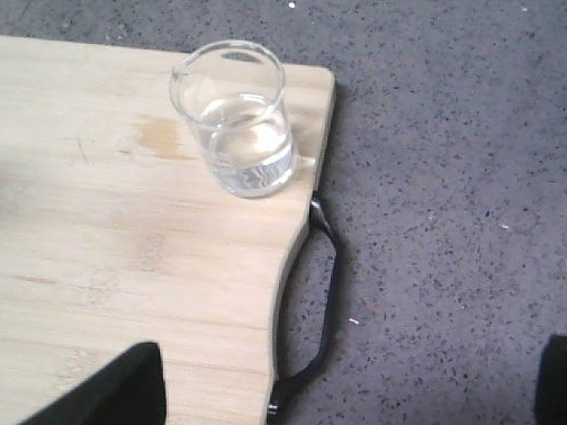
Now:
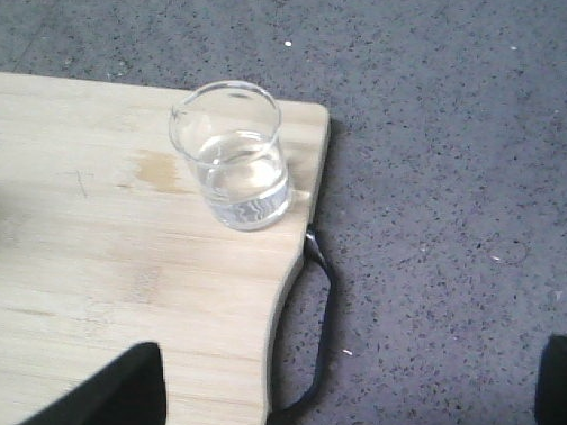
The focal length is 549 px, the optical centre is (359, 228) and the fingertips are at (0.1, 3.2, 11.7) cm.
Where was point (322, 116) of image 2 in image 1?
[327, 80]
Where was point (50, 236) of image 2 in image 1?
[51, 203]
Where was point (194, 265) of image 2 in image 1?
[197, 233]
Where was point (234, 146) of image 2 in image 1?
[238, 110]
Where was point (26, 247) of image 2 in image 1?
[27, 215]
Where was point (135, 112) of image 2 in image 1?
[135, 76]
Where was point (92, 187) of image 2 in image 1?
[93, 153]
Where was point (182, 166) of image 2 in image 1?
[184, 132]
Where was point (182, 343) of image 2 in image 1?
[188, 311]
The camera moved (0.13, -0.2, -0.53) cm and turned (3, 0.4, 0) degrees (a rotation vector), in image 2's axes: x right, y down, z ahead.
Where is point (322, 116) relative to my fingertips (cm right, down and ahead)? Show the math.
Same point in image 1: (327, 80)
Lens distortion: small
With the camera's turn undone = (327, 80) rotated by (-3, -0.4, 0) degrees = (324, 110)
Shift in y = 110 - 116 = -6 px, too small to triangulate
Depth ≈ 32.2 cm
Right of the camera = (x - centre x) * depth / focal length = (322 - 359) * 32.2 / 549 = -2.2 cm
Down from the camera = (y - centre y) * depth / focal length = (116 - 228) * 32.2 / 549 = -6.6 cm
Offset = (right, down, depth) - fingertips = (-2.2, -6.6, 32.2) - (0.1, 3.2, 11.7) = (-2.3, -9.8, 20.5) cm
Between the fingers? no
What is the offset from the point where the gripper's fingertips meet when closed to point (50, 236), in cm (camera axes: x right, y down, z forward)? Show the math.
Same point in image 1: (51, 203)
Lens distortion: small
With the camera's turn undone = (51, 203) rotated by (-3, -0.4, 0) degrees = (46, 232)
Shift in x = 46 - 50 = -4 px, too small to triangulate
Depth ≈ 28.2 cm
Right of the camera ≈ -15.7 cm
Down from the camera ≈ 0.4 cm
Offset = (right, down, depth) - fingertips = (-15.7, 0.4, 28.2) - (0.1, 3.2, 11.7) = (-15.8, -2.8, 16.5) cm
Between the fingers? no
